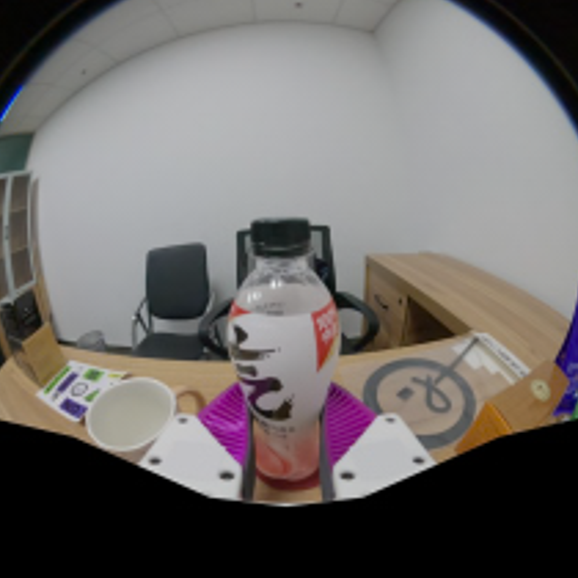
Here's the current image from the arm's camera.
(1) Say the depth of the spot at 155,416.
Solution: 18.4 cm
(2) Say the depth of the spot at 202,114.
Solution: 111.0 cm
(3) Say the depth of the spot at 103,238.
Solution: 130.3 cm
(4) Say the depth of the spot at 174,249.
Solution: 114.4 cm
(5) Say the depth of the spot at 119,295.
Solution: 143.8 cm
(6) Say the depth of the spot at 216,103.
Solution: 109.2 cm
